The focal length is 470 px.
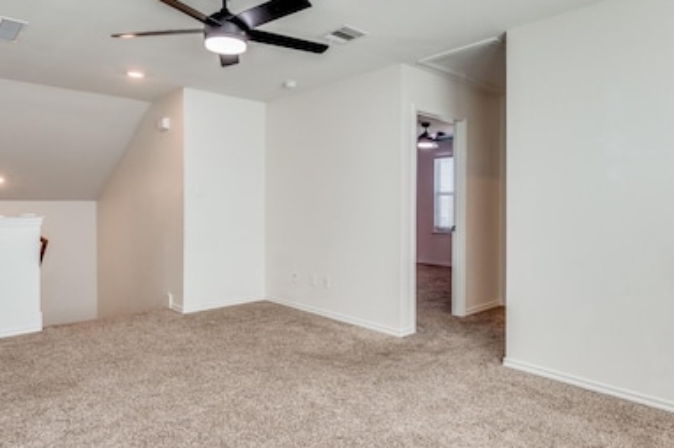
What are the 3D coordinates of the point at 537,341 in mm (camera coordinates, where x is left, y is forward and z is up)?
(-1386, 3204, -801)

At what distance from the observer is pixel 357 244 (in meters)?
4.54

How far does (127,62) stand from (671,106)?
4.07 m

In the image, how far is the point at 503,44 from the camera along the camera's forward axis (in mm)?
3534

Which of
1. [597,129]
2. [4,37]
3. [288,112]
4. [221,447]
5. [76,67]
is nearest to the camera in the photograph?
[221,447]

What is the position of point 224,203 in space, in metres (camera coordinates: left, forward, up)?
(1.23, 5.37, 0.24)

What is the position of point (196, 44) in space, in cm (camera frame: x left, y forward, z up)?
(106, 366, 138)

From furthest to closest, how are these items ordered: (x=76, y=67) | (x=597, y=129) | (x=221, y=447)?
1. (x=76, y=67)
2. (x=597, y=129)
3. (x=221, y=447)

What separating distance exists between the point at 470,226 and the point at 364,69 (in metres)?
1.91

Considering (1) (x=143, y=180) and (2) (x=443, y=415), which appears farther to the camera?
(1) (x=143, y=180)

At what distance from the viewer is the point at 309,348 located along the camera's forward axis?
390 centimetres

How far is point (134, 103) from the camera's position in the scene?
5665mm

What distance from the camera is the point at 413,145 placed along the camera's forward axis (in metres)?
4.19

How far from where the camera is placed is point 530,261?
10.6 ft

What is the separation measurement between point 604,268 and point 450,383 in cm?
121

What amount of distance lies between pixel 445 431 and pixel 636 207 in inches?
66.8

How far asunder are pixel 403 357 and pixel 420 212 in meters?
5.50

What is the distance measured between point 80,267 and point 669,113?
7735mm

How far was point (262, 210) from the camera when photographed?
571cm

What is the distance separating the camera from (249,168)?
5.57m

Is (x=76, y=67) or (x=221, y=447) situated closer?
(x=221, y=447)

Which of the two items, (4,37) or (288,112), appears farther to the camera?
(288,112)

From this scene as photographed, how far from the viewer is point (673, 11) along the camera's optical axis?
2.50 metres
